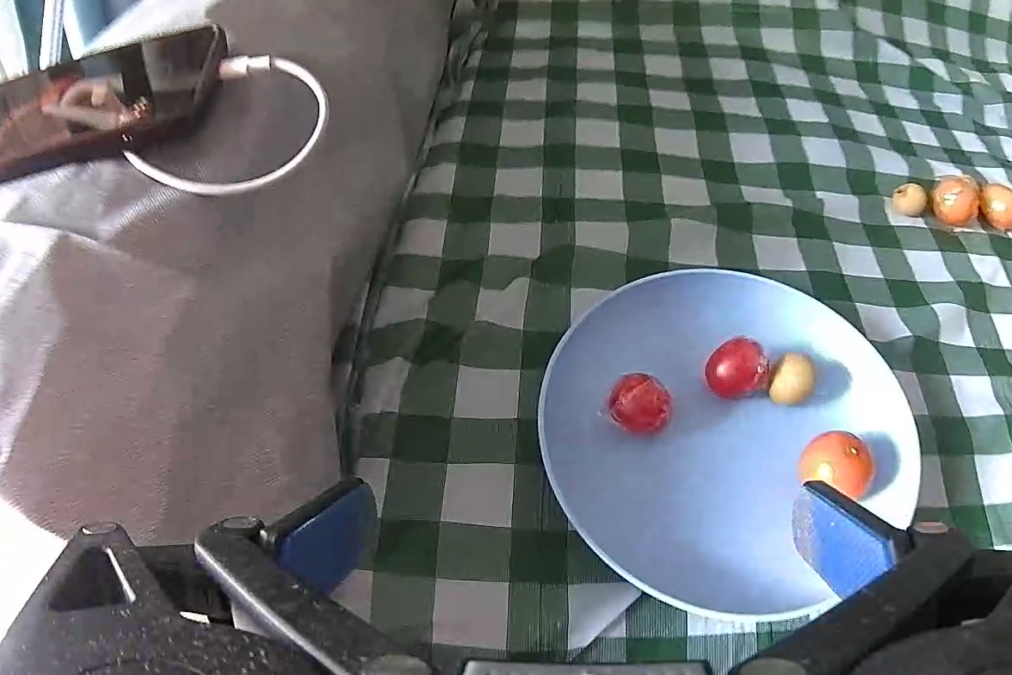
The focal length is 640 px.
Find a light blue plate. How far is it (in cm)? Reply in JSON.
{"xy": [692, 505], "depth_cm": 29.5}
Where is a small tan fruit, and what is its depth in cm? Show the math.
Pixel: (792, 376)
Edge pixels: (792, 352), (792, 405)
Span in the image = 405 − 352 = 53 px
True span ≈ 2.8 cm
Distance from the camera = focal length × true span ÷ span in the image = 640 × 2.8 ÷ 53 = 33.8 cm
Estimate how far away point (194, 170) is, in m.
0.209
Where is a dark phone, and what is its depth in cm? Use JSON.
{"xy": [81, 108], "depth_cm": 19.4}
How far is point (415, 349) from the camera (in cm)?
33.2
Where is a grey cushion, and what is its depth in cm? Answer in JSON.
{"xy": [177, 291], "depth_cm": 19.1}
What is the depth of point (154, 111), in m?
0.198
